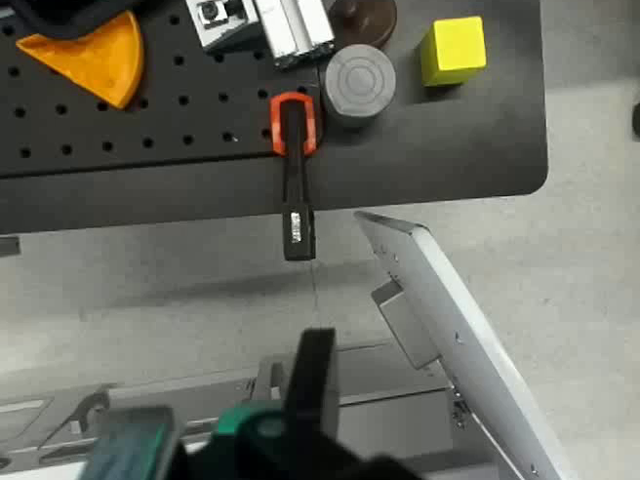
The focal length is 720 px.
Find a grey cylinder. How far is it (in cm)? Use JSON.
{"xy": [359, 84], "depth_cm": 43.3}
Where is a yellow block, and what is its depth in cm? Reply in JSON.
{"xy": [454, 50], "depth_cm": 43.9}
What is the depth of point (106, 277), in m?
1.207
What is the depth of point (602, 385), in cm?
140.6
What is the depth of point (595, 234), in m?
1.371
